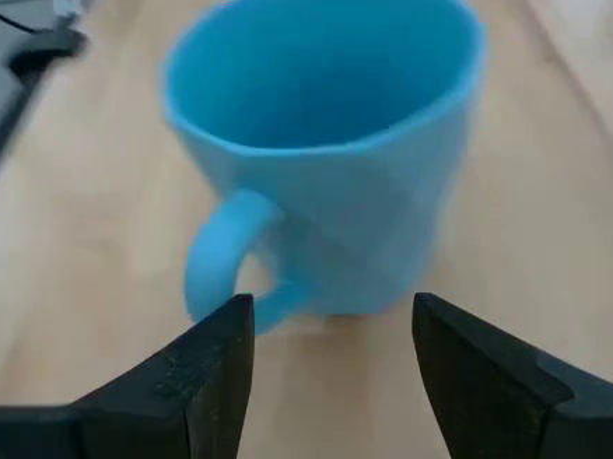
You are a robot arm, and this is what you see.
| the handle ahead of fingertips along the gripper's axis | 0.9 cm |
| gap fingertips the pale teal mug | 9.6 cm |
| offset from gripper axis to the handle | Left by 2.2 cm; up by 2.1 cm |
